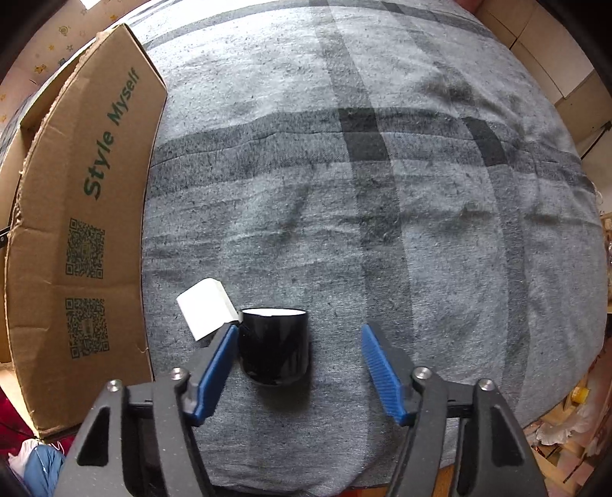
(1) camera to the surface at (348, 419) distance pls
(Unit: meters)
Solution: Maybe 0.124 meters.
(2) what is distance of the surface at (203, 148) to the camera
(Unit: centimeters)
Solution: 15.7 centimeters.
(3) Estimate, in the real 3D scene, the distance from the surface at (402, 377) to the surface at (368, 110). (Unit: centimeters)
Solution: Around 17.5 centimeters.
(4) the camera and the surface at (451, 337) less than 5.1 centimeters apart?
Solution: no
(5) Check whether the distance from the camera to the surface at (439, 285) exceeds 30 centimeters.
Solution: no
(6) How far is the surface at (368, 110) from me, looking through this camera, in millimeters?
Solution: Roughly 146 millimeters from the viewpoint.
